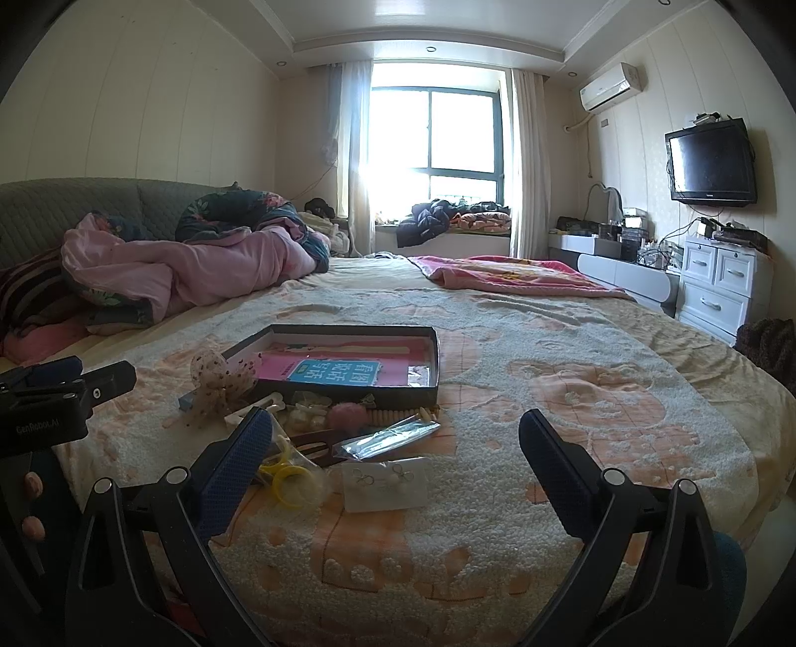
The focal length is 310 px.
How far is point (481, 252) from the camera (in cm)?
293.0
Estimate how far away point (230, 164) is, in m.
2.028
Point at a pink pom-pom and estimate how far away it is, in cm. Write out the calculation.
Position in the image: (347, 416)
Edges: (329, 412), (367, 421)
Apparent span = sqrt((367 - 329)**2 + (421 - 412)**2) = 39 px
Real span ~ 3.8 cm
Depth = focal length * real span / apparent span = 310 * 3.8 / 39 = 30.2 cm
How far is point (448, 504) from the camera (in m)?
0.203
